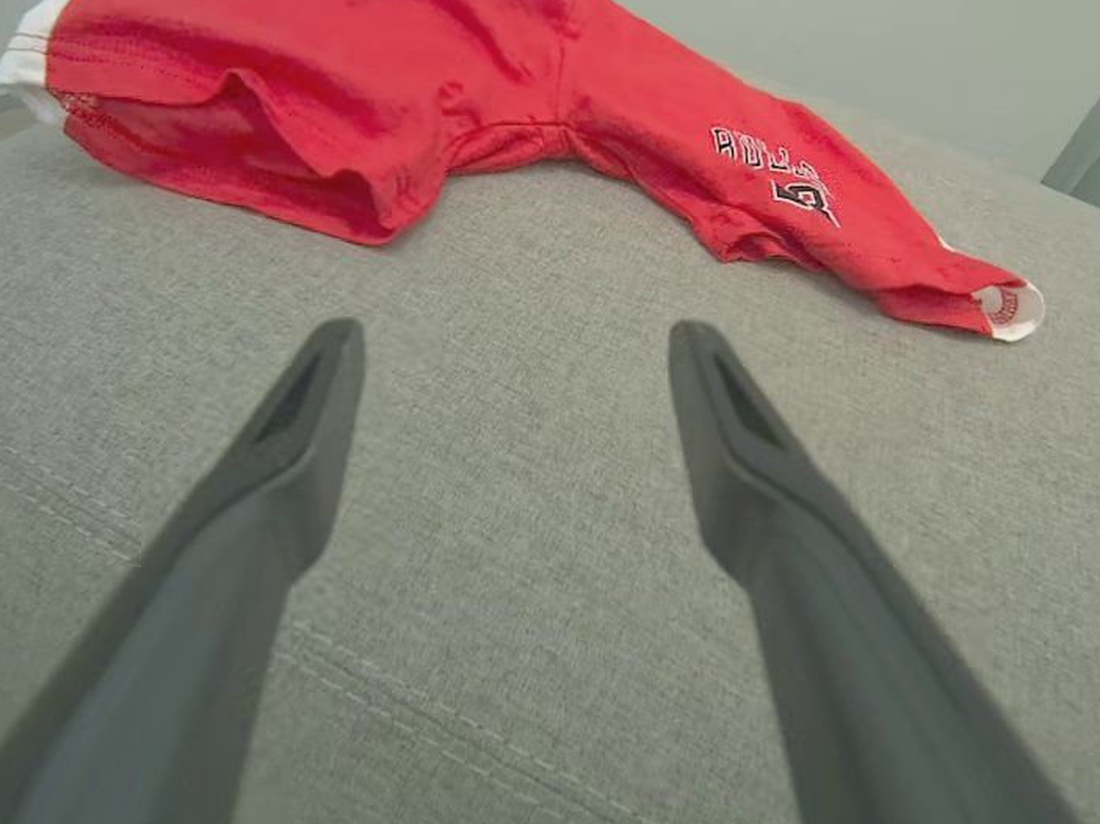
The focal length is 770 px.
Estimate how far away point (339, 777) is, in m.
0.172
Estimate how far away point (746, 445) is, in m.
0.087
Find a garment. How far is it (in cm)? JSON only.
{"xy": [285, 91], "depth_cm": 25.2}
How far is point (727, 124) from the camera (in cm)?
31.9
